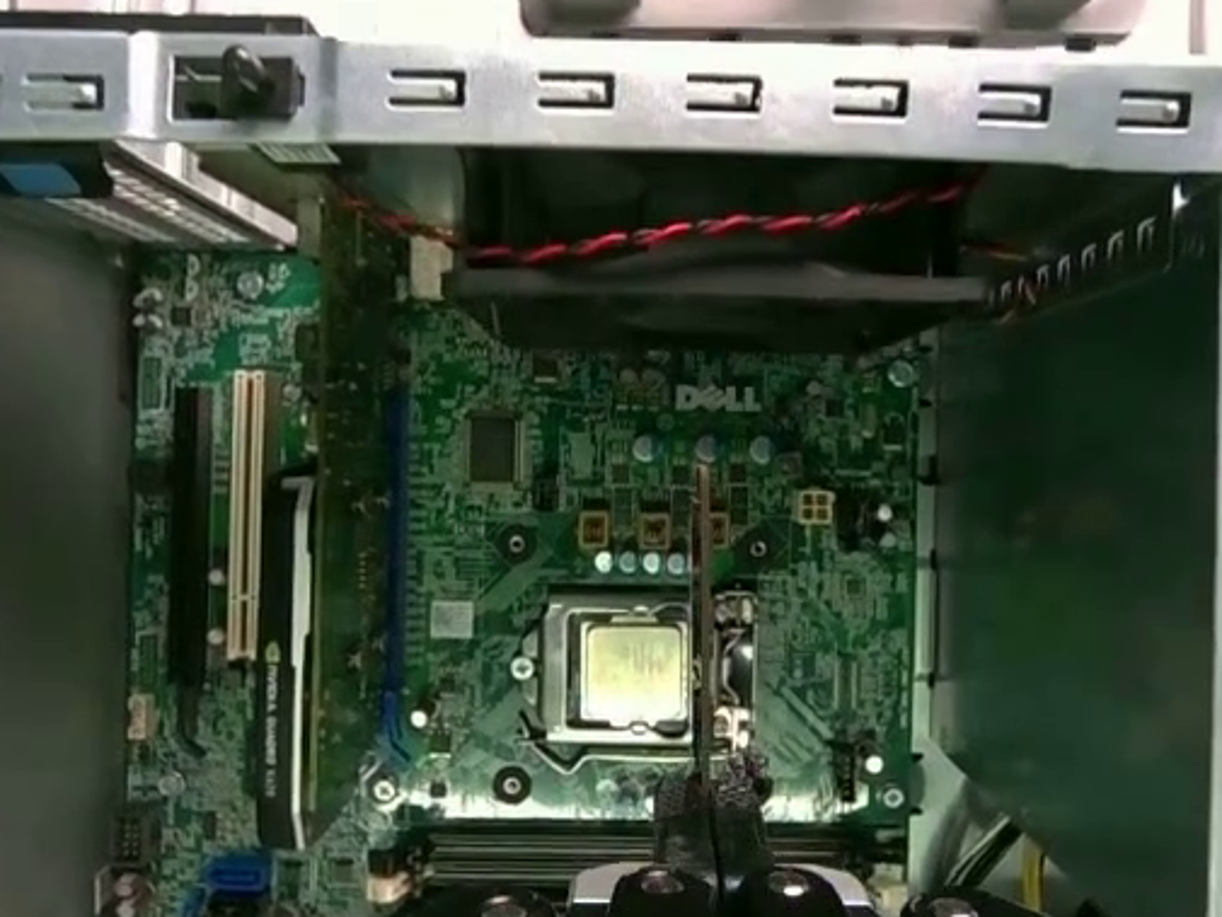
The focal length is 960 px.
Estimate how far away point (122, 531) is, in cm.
29.5
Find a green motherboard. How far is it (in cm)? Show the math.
Pixel: (414, 526)
Endpoints: (135, 609), (911, 625)
Span in pixels = √((911 - 135)² + (625 - 609)²) = 776 px
Physical span ≈ 24.2 cm
Depth = focal length · physical span / span in pixels = 960 · 24.2 / 776 = 29.9 cm
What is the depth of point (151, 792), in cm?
29.5
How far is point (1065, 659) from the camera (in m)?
0.215
